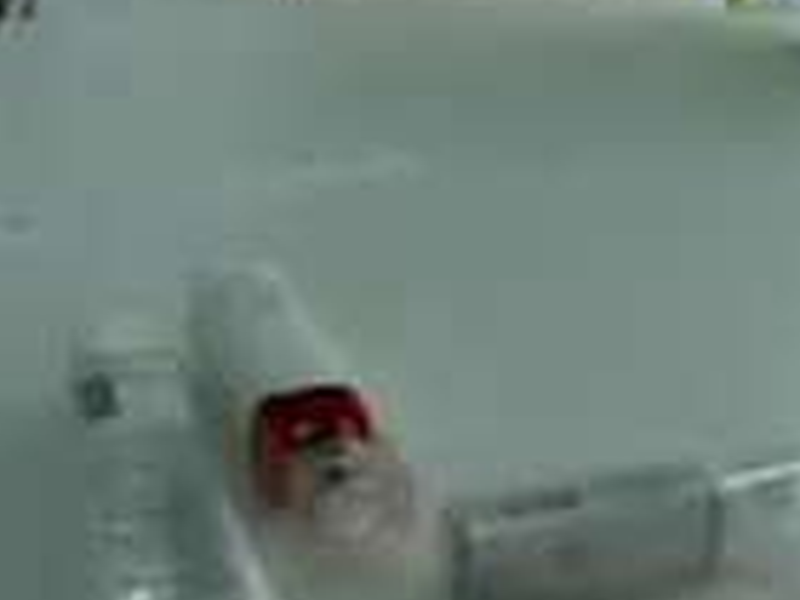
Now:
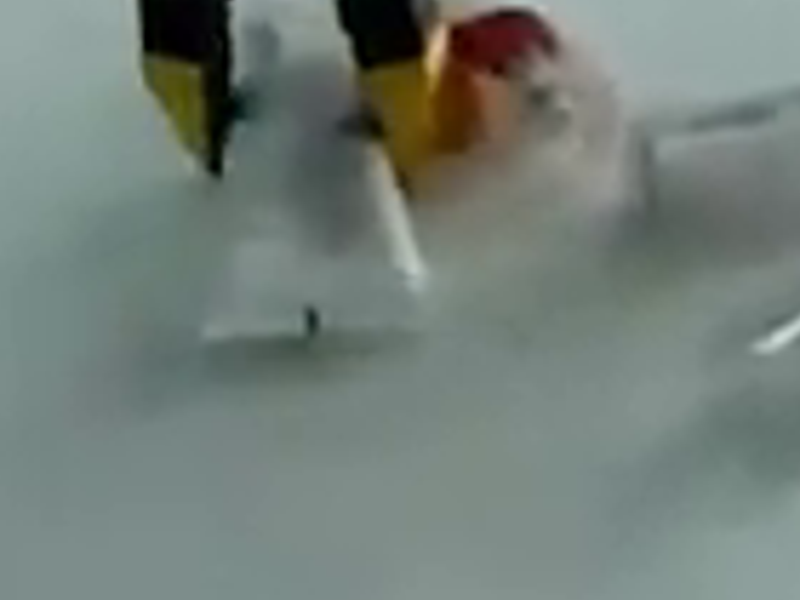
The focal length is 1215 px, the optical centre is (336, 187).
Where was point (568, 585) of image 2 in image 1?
out of view
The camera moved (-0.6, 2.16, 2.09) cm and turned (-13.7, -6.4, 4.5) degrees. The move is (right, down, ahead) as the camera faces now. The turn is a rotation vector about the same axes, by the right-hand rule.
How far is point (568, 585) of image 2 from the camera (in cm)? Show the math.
Match in image 1: out of view, so can't triangulate
Depth ≈ 22.9 cm
